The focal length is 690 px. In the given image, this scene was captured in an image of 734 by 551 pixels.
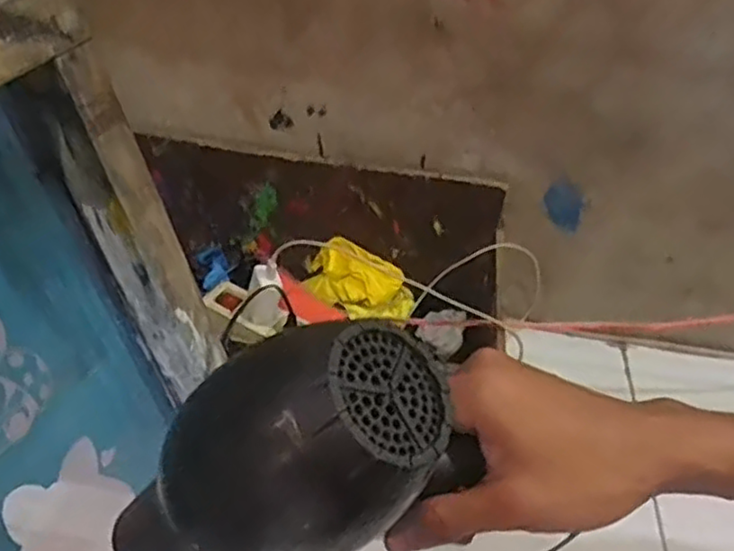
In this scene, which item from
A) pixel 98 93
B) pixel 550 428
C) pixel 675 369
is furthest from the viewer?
pixel 675 369

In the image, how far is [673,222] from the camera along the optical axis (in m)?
0.831

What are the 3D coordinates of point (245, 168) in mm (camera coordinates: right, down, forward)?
(-142, -124, 802)

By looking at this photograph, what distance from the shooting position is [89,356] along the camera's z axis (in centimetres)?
40.3

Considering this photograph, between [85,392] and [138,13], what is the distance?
464 millimetres

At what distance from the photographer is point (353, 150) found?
0.793m

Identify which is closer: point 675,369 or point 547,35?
point 547,35

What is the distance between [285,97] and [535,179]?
31.0 cm

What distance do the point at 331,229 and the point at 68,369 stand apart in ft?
1.564

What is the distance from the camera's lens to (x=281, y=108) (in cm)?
76.9

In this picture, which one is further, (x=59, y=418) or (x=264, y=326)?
(x=264, y=326)

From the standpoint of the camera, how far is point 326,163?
0.778 m

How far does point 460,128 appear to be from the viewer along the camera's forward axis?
0.767 meters

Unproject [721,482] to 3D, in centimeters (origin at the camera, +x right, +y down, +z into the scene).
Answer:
(15.3, 8.9, 29.9)

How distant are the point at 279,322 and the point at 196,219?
191 mm

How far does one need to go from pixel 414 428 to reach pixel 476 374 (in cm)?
7.1

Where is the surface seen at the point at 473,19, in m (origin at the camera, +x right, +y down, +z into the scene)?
(0.106, -0.254, 0.690)

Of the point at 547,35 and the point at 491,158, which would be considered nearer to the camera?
the point at 547,35

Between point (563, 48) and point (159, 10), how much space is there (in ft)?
1.349

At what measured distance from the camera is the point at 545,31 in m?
0.684

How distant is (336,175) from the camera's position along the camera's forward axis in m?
0.780

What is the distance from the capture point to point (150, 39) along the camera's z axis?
28.65 inches

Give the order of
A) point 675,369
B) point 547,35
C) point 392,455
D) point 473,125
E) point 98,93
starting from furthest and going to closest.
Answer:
point 675,369
point 473,125
point 547,35
point 98,93
point 392,455
